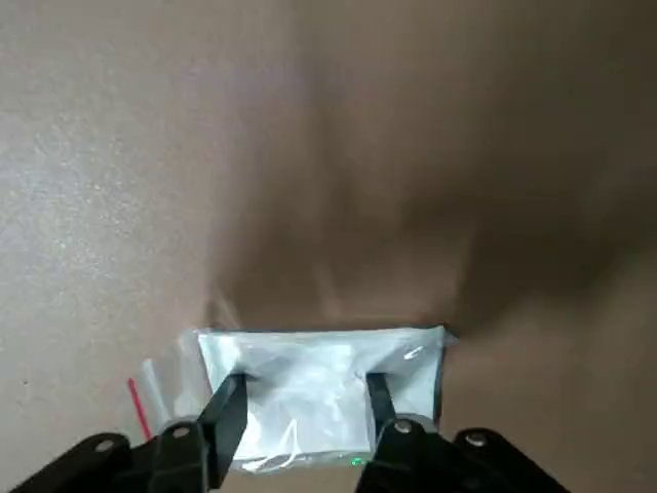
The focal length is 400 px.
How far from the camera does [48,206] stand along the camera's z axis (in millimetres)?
116

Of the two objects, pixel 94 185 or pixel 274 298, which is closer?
pixel 94 185

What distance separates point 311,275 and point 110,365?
0.089 meters

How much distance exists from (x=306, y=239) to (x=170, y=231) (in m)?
0.042

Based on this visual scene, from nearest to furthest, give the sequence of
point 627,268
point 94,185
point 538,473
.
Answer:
point 538,473 < point 94,185 < point 627,268

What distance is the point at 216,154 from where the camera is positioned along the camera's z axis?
109mm

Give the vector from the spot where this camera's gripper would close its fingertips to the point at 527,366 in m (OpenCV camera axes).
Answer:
(0.088, -0.007, 0.003)

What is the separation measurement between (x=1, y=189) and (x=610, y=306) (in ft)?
0.661

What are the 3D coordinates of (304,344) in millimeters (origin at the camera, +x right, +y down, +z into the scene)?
(-9, 35, 143)

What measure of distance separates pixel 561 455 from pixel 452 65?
7.66 inches

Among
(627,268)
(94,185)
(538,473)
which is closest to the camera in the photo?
(538,473)

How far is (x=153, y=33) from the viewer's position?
93mm

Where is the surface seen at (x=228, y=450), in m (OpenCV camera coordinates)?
(-0.031, 0.062, 0.121)

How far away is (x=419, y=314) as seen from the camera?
143 mm

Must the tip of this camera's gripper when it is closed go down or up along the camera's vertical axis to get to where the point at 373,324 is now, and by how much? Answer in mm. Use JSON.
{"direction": "up", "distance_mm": 27}

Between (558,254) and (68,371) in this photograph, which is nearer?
(558,254)

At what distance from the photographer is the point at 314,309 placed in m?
0.140

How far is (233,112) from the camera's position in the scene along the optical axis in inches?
4.07

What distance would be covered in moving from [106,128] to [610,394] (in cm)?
21.4

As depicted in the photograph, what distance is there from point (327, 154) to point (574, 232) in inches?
3.26

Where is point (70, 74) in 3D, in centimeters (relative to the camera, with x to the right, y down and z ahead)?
(-6.4, -4.3, 9.7)

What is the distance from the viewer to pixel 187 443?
0.100 m

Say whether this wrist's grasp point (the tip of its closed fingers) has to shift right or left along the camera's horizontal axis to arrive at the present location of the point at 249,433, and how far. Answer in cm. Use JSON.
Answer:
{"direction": "left", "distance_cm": 2.4}

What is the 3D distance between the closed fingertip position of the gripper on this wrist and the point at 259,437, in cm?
3.2

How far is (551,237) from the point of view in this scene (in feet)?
0.416

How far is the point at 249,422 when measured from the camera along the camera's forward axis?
0.525 ft
